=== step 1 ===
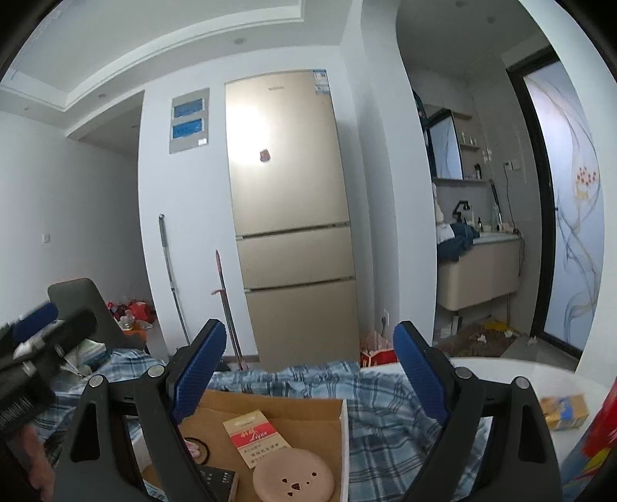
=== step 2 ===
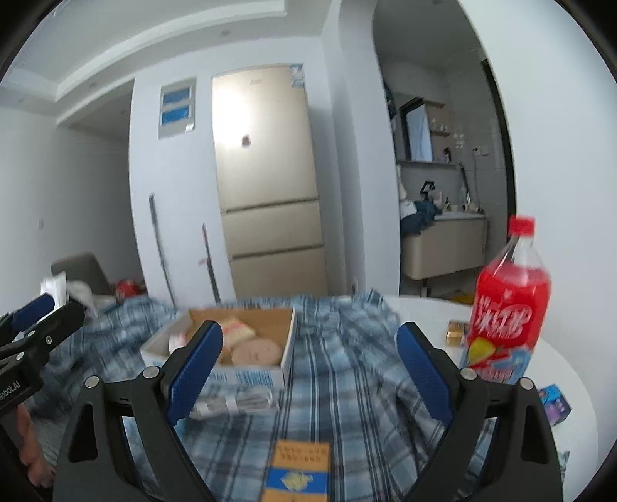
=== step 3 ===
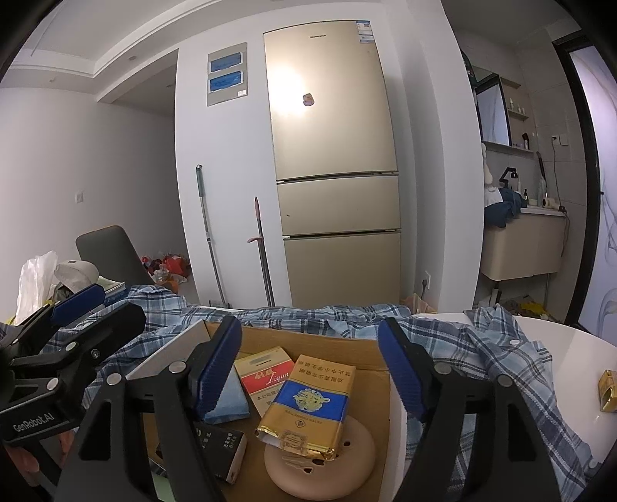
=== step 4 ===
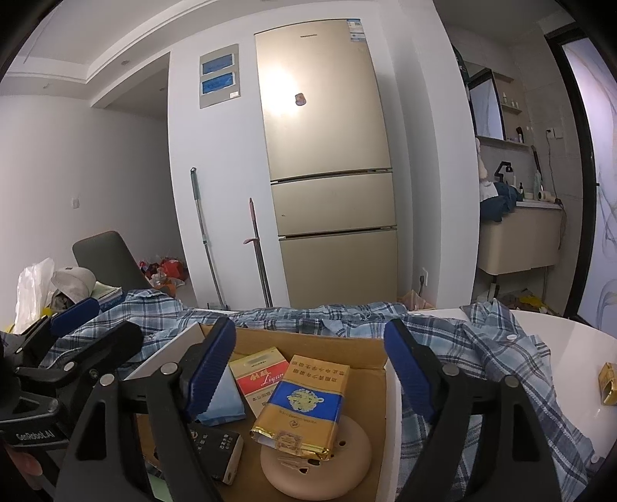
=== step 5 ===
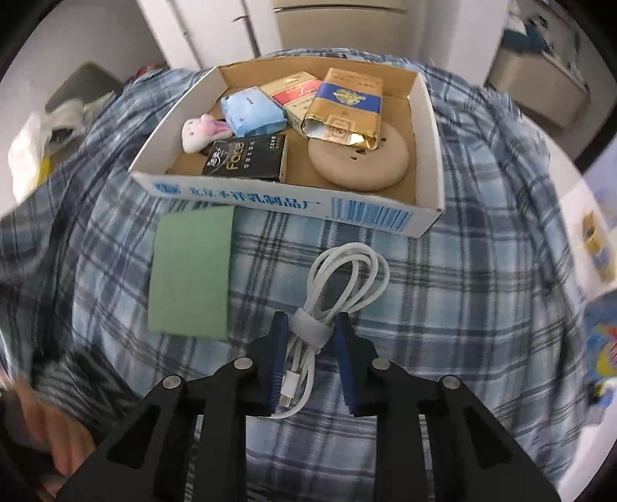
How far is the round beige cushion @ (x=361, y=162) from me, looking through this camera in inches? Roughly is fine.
6 inches
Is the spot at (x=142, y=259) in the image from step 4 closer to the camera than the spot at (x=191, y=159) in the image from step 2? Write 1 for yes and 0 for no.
0
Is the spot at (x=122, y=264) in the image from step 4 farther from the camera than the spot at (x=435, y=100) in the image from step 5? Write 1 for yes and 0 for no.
1
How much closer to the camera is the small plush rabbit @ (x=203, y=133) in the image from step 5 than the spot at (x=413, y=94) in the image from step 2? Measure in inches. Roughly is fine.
54 inches
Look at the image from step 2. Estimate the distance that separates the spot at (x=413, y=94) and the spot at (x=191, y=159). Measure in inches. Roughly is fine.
77 inches
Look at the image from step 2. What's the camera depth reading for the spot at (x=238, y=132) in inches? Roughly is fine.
43 inches
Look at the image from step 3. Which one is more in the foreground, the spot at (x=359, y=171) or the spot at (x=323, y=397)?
The spot at (x=323, y=397)
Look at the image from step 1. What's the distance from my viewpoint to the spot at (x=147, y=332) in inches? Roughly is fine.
85 inches
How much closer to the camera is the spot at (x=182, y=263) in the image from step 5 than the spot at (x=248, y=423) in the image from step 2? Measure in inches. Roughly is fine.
3 inches
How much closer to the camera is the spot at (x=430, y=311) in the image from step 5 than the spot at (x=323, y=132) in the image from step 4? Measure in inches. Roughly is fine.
30 inches
